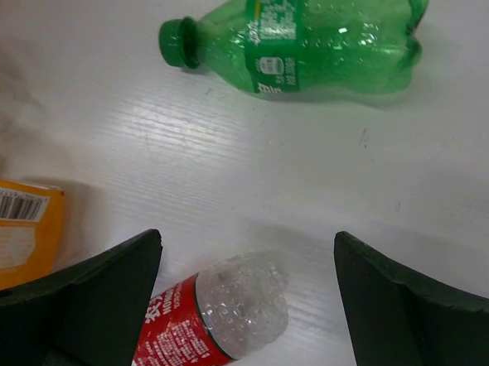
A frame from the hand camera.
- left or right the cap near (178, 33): left
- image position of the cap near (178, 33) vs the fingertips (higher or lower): higher
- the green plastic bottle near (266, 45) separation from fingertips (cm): 10.4
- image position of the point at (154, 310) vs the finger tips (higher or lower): lower
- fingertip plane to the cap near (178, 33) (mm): 127
